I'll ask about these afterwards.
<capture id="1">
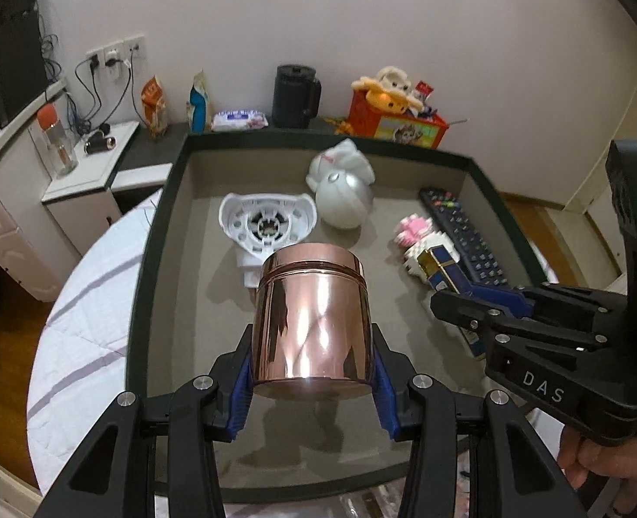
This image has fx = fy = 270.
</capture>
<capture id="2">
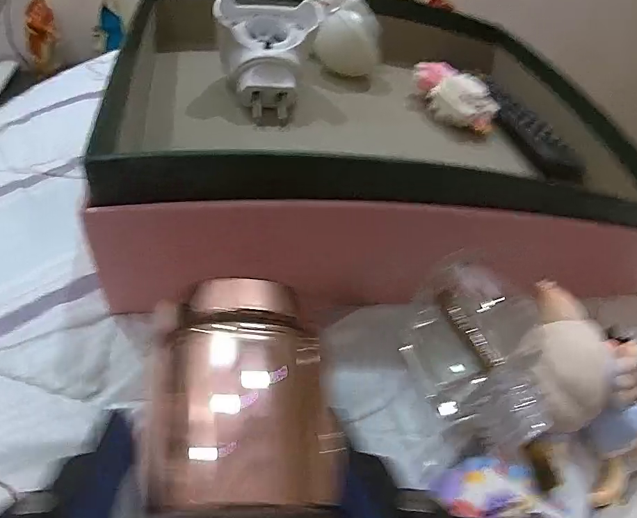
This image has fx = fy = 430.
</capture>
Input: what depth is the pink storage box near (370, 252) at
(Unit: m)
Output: 0.130 m
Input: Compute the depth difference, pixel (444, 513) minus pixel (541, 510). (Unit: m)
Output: -0.020 m
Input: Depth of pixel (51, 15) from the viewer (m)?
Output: 0.751 m
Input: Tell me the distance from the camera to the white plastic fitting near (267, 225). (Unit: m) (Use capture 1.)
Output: 0.159 m
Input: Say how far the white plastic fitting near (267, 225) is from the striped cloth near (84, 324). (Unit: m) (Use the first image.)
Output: 0.156 m
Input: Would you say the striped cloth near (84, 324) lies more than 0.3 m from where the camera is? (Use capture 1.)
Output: nope
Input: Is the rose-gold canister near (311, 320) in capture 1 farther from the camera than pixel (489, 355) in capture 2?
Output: nope
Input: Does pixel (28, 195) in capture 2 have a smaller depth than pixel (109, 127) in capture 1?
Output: yep
